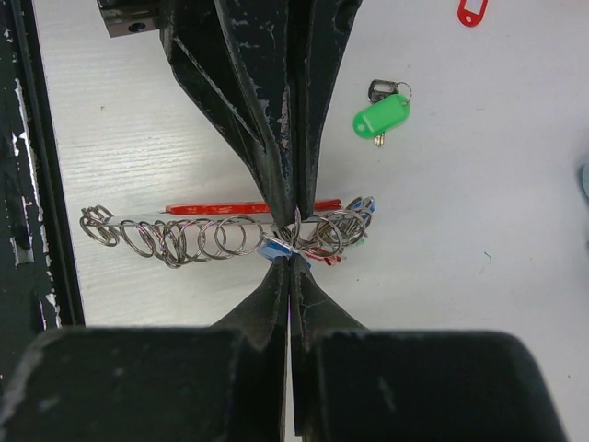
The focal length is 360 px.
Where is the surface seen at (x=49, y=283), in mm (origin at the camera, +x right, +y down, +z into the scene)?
(-160, 40, 232)

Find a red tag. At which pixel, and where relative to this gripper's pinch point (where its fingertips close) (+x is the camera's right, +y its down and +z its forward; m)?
(470, 15), offset (0.150, -0.190, 0.149)

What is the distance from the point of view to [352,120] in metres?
0.28

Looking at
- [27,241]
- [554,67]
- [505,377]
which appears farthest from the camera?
[554,67]

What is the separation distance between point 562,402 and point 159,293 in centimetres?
33.2

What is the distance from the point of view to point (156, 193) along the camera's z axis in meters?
0.25

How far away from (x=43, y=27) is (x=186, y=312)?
0.22 m

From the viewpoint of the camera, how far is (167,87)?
254mm

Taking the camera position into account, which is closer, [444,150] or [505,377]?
[505,377]

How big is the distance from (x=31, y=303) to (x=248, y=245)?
14.4 cm

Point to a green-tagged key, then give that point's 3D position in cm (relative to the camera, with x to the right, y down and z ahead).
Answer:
(382, 116), at (6.7, -8.0, 27.2)

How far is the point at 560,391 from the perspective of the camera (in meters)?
0.29

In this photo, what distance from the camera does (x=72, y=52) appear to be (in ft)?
0.80

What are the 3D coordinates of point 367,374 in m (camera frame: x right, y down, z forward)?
(0.007, 0.014, 0.032)

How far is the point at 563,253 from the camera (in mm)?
303

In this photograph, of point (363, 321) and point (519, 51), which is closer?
point (363, 321)

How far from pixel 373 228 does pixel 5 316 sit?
255 millimetres

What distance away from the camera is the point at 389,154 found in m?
0.28

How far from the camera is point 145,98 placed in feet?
0.82
